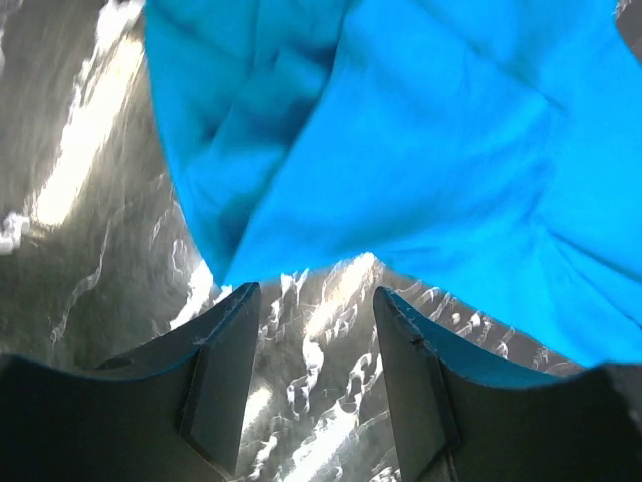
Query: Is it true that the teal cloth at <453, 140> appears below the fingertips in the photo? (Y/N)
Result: N
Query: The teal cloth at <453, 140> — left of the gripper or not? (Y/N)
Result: N
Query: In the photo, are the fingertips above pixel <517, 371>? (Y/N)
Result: Y
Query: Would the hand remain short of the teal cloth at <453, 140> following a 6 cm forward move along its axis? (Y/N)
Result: Y
